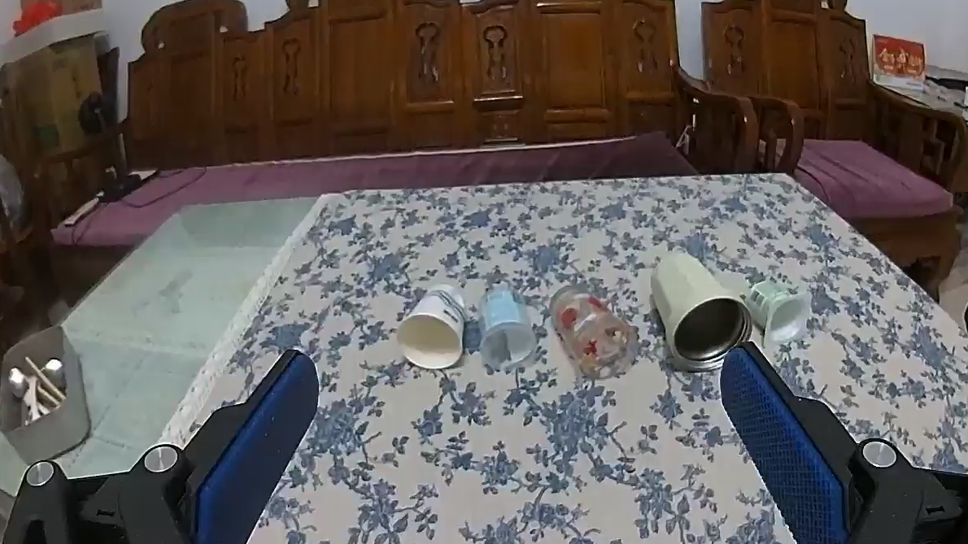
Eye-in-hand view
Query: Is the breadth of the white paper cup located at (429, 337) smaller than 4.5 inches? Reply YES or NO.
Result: YES.
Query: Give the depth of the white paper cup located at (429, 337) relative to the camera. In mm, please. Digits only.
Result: 506
